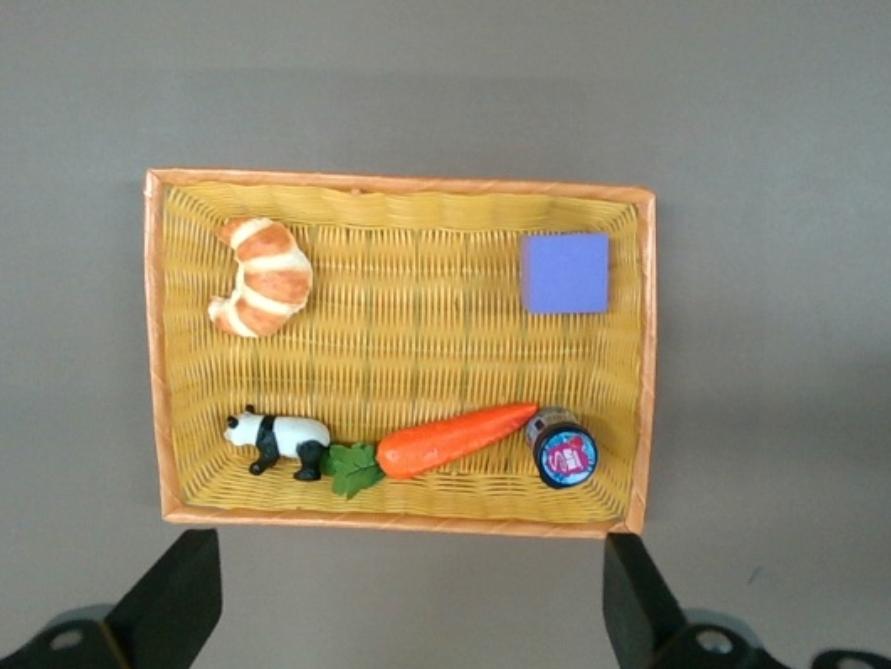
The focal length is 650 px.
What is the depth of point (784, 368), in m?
0.584
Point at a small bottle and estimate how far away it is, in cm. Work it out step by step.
Pixel: (565, 447)
Edge pixels: (534, 455), (590, 435)
Size in the image = √((590 - 534)² + (455 - 435)²) = 59 px
Physical size ≈ 4.5 cm
Distance = focal length × physical size / size in the image = 650 × 4.5 / 59 = 49.6 cm
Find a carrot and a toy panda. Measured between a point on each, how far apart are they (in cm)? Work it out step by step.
Carrot: at (422, 447), depth ≈ 54.9 cm
Toy panda: at (288, 436), depth ≈ 55.0 cm
Gap in the image plane ≈ 11.4 cm
Depth gap = 55.0 - 54.9 = 0.1 cm
Distance = √(gap in the image plane² + depth gap²) = √(11.4² + 0.1²) = 11.4 cm
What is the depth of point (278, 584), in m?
0.604
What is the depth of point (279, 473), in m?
0.573
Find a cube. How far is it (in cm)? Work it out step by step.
Pixel: (565, 266)
Edge pixels: (521, 273), (607, 273)
Size in the image = 607 - 521 = 86 px
Physical size ≈ 6.6 cm
Distance = focal length × physical size / size in the image = 650 × 6.6 / 86 = 49.9 cm
